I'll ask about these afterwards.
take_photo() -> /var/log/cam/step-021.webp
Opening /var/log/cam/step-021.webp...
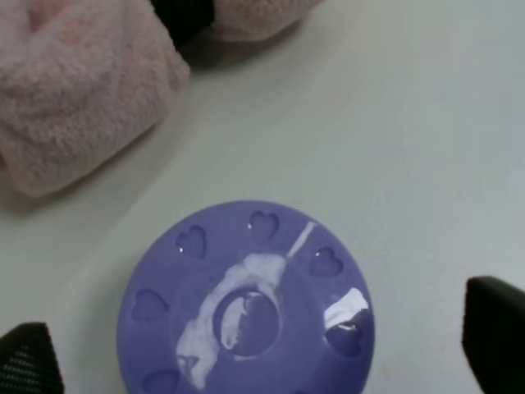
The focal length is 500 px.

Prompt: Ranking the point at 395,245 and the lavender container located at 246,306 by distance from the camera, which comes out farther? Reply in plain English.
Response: The point at 395,245 is farther.

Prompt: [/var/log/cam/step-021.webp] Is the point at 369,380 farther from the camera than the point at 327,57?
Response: No

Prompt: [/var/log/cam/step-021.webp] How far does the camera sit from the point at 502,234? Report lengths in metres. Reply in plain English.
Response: Approximately 0.193 m.

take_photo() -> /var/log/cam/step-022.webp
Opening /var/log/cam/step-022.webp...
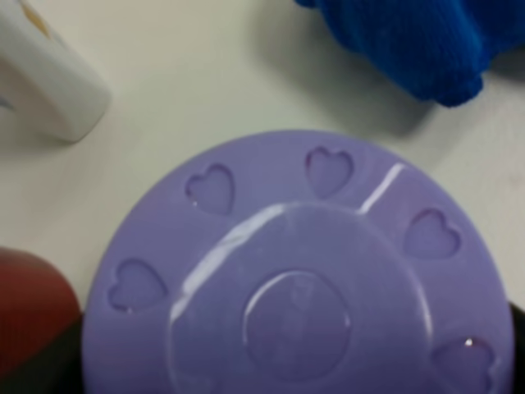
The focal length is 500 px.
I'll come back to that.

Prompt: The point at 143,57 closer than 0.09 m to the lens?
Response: No

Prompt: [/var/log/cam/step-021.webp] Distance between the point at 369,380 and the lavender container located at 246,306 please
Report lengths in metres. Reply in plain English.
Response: Looks like 0.065 m.

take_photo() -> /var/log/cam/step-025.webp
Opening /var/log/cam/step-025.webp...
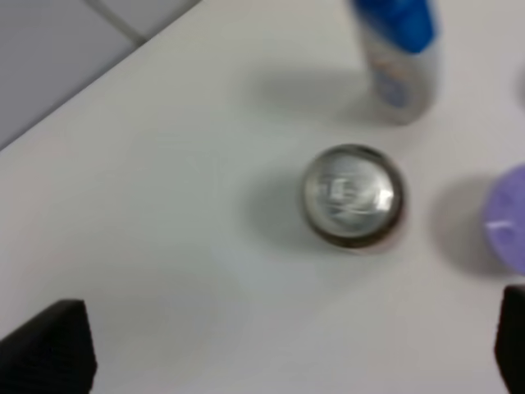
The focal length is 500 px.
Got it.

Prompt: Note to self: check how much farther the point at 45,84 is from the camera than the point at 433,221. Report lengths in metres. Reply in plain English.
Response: 0.105 m, approximately.

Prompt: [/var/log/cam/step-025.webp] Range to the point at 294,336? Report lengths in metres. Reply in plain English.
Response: 0.382 m from the camera.

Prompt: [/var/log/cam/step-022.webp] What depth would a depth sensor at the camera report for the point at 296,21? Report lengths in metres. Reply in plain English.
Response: Depth: 0.202 m.

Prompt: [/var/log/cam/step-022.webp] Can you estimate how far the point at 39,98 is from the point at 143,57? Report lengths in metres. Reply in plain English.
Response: My estimate is 0.050 m.

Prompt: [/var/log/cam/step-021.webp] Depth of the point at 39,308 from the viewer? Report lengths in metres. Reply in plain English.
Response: It's 0.191 m away.

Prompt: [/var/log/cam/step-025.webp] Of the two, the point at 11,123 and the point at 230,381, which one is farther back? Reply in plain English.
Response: the point at 11,123

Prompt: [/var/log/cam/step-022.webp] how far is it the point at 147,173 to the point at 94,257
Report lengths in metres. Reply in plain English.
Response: It's about 0.037 m.

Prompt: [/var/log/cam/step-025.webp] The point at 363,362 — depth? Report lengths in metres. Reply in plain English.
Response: Looks like 0.364 m.

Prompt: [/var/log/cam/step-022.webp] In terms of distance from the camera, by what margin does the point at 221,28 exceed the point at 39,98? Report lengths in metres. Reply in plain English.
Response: Roughly 0.033 m farther from the camera.

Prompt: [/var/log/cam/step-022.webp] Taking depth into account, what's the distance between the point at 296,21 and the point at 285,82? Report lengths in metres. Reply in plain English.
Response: About 0.028 m, straight-line.

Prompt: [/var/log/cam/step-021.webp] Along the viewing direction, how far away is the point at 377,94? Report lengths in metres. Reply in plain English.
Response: I'd say 0.217 m.

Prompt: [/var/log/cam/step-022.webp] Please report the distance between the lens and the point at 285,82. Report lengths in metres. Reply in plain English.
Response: 0.194 m.

